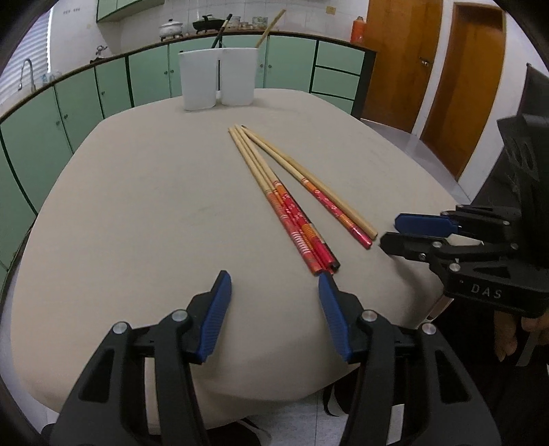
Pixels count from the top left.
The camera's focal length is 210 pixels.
(1) Q: distance between the chopsticks seen at (284, 202) and the tan table seen at (120, 213) (millimetres)?
Solution: around 150 mm
(2) Guess how far the chopsticks seen at (284, 202) is from the lens. I need it in millimetres.
Solution: around 169 mm
(3) Is the surface at (141, 171) or the tan table seen at (120, 213) the nearer one?
Solution: the tan table seen at (120, 213)
(4) What's the depth to the surface at (408, 179) (millimetres)?
Solution: around 237 mm
(5) the camera and the surface at (281, 227) less than 300 mm apart?
Solution: yes
(6) is the surface at (322, 147) closer than 100 mm to the camera
Solution: no
